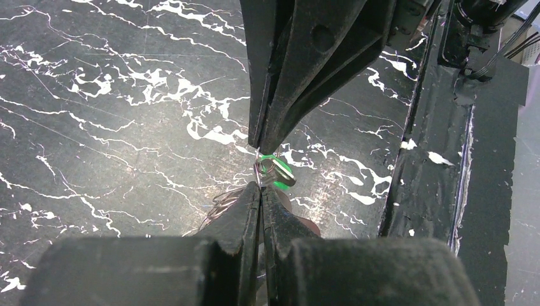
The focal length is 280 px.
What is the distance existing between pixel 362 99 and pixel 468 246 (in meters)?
0.184

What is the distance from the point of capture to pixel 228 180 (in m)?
0.267

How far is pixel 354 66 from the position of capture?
5.26 inches

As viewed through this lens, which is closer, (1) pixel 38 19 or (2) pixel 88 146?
(2) pixel 88 146

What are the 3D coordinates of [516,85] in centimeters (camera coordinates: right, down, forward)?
(31.8, -8.9, 34.3)

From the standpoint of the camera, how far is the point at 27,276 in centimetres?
22.4

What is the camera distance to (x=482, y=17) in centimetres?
35.2

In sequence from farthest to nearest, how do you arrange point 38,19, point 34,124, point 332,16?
point 38,19
point 34,124
point 332,16

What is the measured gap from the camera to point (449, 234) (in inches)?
10.70

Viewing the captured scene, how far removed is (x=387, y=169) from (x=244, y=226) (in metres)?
0.242

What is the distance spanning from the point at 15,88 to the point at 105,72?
0.087 metres

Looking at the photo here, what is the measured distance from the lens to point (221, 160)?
0.273 meters

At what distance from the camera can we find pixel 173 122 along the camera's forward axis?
282 millimetres

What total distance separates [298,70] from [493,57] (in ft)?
1.258

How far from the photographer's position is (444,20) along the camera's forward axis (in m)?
0.372

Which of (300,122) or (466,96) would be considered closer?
(300,122)

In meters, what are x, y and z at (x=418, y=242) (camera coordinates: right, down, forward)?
(0.018, 0.010, 0.033)
